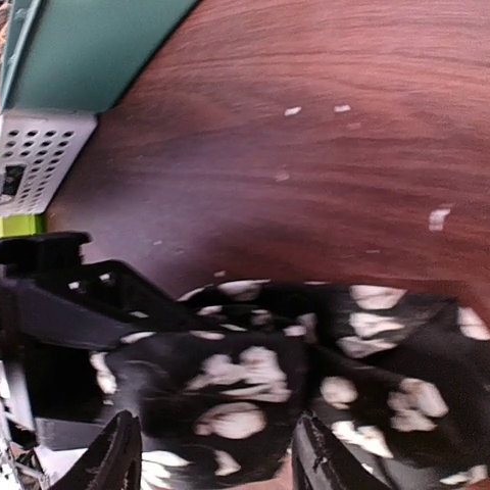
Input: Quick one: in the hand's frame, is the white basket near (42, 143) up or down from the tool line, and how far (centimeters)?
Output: Move the gripper 6.0 centimeters up.
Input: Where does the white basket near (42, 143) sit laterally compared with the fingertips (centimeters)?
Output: Roughly 14.0 centimeters left.
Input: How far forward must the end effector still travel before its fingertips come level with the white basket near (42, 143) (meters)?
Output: 0.203 meters along the approach axis.
